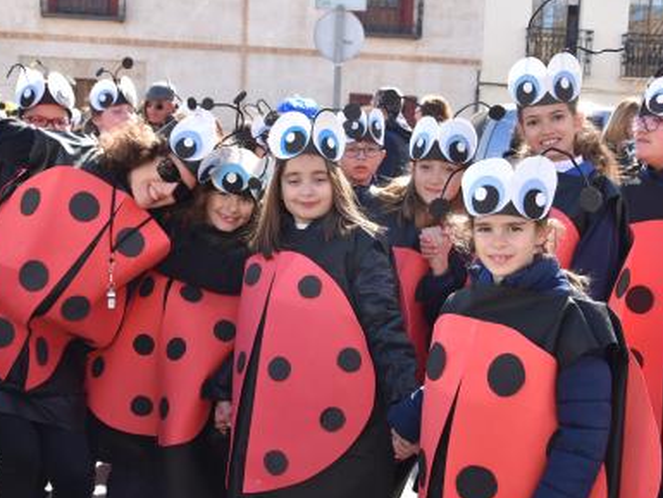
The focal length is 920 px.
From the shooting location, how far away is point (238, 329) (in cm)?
323

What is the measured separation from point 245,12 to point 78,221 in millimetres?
17115

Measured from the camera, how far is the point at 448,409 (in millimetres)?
2592

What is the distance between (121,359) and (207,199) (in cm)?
70

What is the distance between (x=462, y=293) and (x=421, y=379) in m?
1.05

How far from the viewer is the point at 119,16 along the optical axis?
19.0m

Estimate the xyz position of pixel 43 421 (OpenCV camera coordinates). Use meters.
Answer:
(-1.03, 0.62, 3.26)

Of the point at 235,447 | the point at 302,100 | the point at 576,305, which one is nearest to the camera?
the point at 576,305

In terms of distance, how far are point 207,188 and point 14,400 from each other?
3.40 feet

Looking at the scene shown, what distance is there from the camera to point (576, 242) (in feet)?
11.0

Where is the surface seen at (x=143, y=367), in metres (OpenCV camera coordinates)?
(-0.72, 0.46, 3.51)

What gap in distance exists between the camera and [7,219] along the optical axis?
3205 millimetres

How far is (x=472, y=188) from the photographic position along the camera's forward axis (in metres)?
2.66

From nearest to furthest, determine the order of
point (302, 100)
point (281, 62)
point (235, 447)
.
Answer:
point (235, 447) → point (302, 100) → point (281, 62)

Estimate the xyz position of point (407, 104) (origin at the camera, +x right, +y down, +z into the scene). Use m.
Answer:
(1.66, -3.18, 20.54)

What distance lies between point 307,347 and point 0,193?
146 centimetres

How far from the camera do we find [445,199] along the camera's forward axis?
349cm

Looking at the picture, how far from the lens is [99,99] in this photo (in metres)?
5.17

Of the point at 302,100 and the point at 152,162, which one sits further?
the point at 302,100

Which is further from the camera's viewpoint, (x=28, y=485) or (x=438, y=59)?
(x=438, y=59)

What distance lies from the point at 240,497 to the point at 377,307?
2.60 ft

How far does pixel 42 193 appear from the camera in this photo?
320 cm
